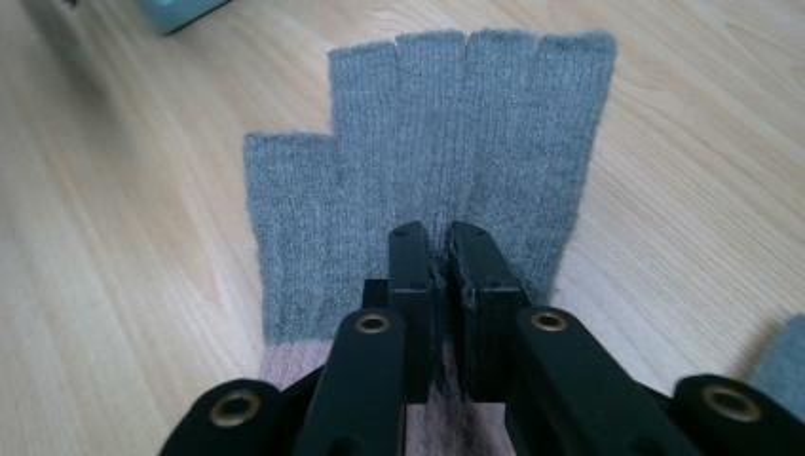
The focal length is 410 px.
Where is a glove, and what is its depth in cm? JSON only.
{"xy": [428, 143], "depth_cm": 12.6}
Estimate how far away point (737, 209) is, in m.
0.18
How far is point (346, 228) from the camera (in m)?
0.13
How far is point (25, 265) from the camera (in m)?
0.19
